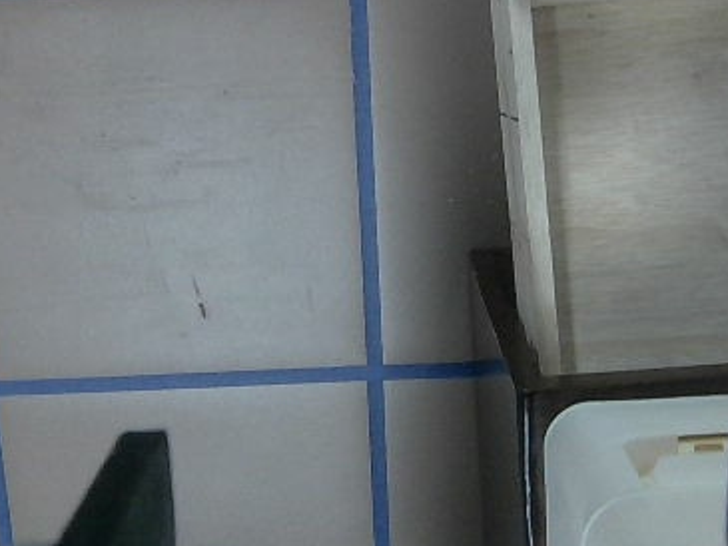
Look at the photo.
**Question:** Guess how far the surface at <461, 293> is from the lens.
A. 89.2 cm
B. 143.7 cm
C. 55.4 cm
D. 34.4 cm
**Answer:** C. 55.4 cm

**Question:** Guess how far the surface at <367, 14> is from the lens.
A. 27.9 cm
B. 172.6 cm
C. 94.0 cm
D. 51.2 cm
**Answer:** D. 51.2 cm

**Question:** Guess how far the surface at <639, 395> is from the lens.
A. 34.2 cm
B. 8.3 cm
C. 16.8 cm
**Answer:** A. 34.2 cm

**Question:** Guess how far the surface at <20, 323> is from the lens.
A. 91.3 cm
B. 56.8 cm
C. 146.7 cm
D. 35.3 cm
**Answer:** B. 56.8 cm

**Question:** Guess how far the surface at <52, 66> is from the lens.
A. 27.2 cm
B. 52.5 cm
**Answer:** B. 52.5 cm

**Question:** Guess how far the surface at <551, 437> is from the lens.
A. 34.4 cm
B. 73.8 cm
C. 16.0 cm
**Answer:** A. 34.4 cm

